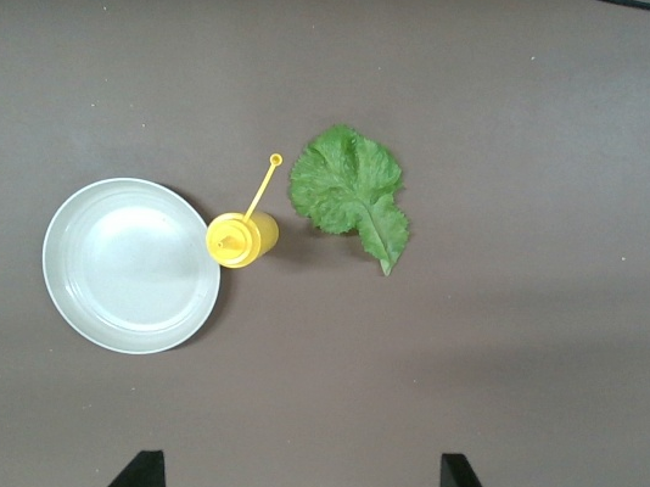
- the leaf located at column 347, row 175 camera distance: 20.2 inches
- breadth of the leaf located at column 347, row 175: 5.6 inches
- the yellow squeeze bottle located at column 239, row 239 range from camera: 15.6 inches
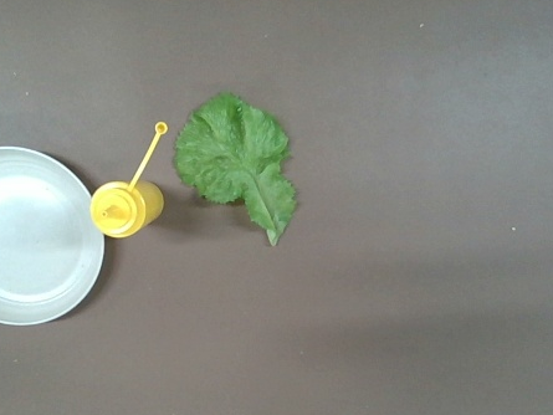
- the leaf located at column 233, row 144 camera distance: 20.4 inches
- the yellow squeeze bottle located at column 124, row 206 range from camera: 15.7 inches
